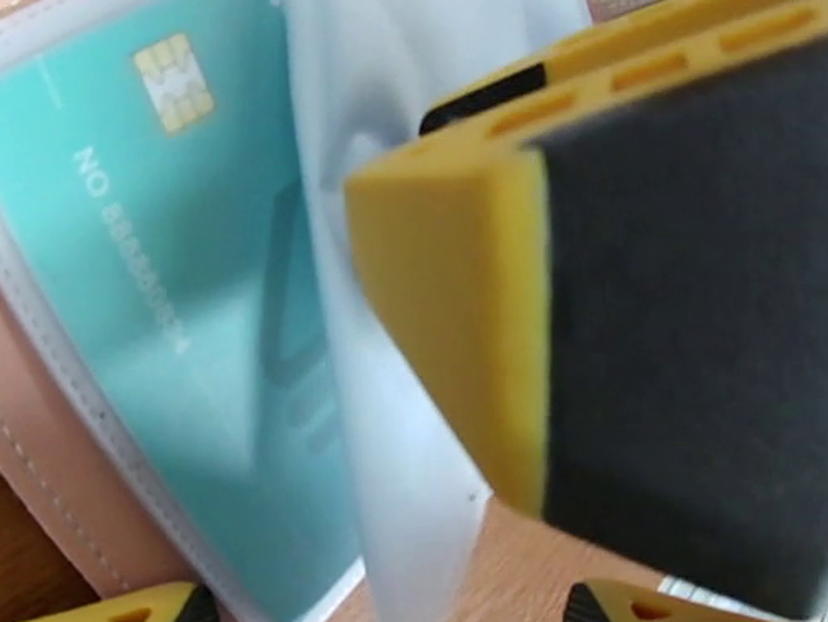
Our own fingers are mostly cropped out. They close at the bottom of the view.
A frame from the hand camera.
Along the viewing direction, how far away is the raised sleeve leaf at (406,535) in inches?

4

